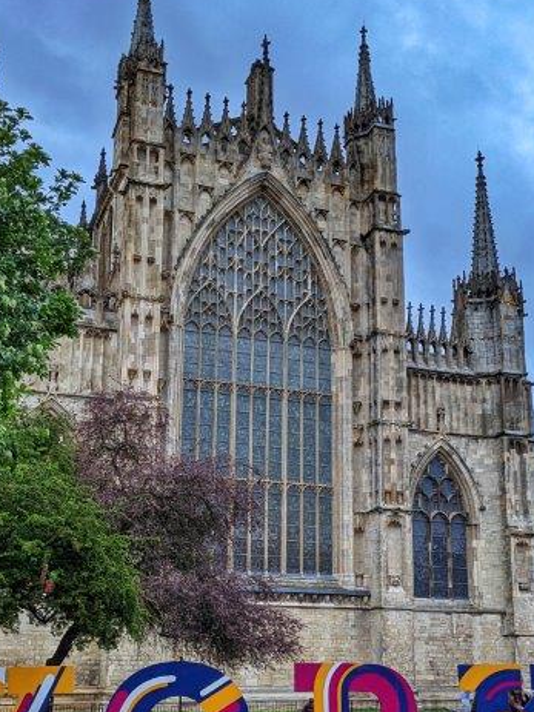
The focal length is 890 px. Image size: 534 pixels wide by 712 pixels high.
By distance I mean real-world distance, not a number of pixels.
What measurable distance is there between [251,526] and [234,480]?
184 inches

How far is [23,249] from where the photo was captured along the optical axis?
414 inches

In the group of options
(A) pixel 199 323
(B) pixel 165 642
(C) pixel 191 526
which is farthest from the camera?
(A) pixel 199 323

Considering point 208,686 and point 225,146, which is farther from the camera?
point 225,146

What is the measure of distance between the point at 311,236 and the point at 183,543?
16913 millimetres

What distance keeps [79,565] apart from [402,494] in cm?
1692

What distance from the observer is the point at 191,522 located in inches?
900

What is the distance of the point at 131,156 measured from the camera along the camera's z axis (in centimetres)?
3304

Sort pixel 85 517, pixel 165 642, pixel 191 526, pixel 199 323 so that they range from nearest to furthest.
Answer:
pixel 85 517 → pixel 191 526 → pixel 165 642 → pixel 199 323

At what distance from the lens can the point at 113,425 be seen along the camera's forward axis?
2415cm

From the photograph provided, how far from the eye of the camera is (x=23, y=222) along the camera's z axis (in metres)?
10.2

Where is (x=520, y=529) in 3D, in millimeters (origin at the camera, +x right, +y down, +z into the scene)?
(10009, 6848, 34365)

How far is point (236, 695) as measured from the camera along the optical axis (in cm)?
1032

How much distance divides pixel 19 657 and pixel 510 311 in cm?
2368

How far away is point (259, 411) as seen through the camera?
110 feet

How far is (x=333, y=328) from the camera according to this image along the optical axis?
35.4 meters

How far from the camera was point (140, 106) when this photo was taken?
3375cm

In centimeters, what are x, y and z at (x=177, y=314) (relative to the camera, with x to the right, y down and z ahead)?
(-329, -151, 3290)

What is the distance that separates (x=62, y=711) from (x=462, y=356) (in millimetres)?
20999

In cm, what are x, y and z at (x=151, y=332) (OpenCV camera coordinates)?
(-405, -79, 3131)

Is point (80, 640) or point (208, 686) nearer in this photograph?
point (208, 686)

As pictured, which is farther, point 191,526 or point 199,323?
point 199,323

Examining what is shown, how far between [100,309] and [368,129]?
14402mm
